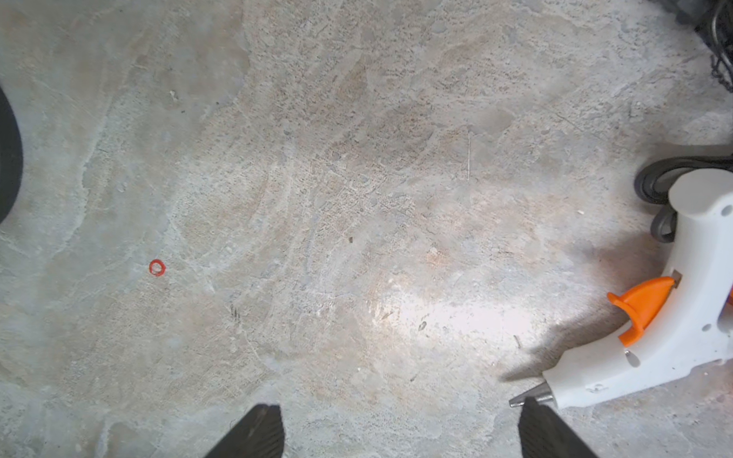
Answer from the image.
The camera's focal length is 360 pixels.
Input: Give the depth of the surface at 265,215 relative to the camera.
Output: 0.201 m.
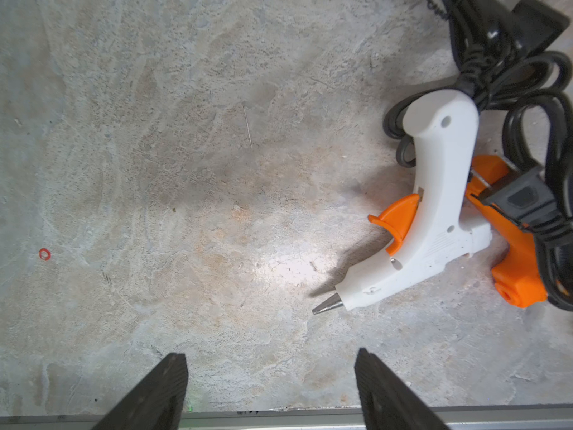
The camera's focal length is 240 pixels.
Input: Give the depth of the surface at 211,174 relative to the camera.
Output: 0.163 m.
